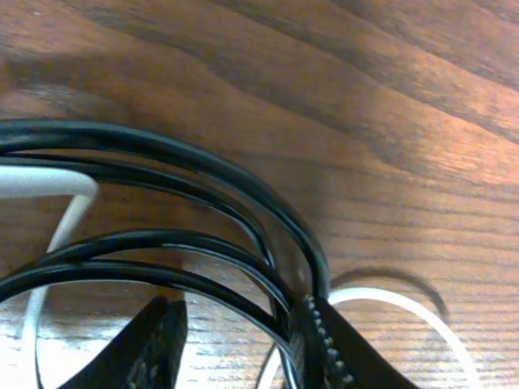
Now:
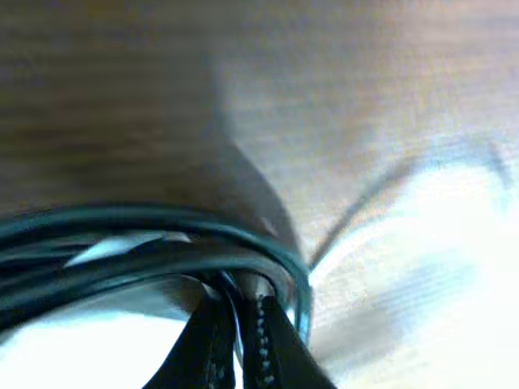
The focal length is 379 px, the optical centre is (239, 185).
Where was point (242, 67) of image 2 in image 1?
[254, 290]
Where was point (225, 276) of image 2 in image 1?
moved
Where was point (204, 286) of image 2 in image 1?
moved
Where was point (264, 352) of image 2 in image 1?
on the gripper
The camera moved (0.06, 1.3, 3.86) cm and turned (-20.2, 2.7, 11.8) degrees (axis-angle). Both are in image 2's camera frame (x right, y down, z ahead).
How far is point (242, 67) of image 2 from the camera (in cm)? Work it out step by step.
Match in image 1: (254, 290)
Lens distortion: small
Without the rotation = (254, 290) rotated by (20.2, -2.7, -11.8) degrees = (243, 151)
Shift in y = 151 - 67 = 84 px
Pixels from centre = 151 - 185 = -34 px
Depth = (focal length * move down - pixels from centre * move ahead) / shift = (379 * 1.3 - (-34) * 3.86) / 84 = (492.7 - (-131.24)) / 84 = 623.94 / 84 = 7.4 cm
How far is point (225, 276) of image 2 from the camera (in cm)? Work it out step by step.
Match in image 1: it moved, so can't triangulate
Estimated depth: about 9.4 cm
